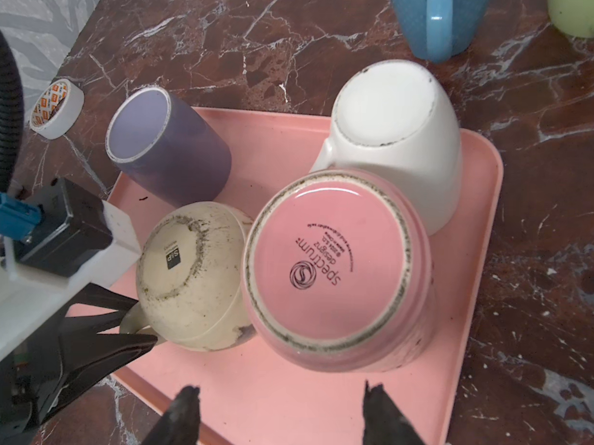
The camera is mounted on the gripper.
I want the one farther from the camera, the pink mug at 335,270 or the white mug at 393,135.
The white mug.
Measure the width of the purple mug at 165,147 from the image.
7.8 cm.
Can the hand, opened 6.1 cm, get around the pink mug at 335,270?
Nope.
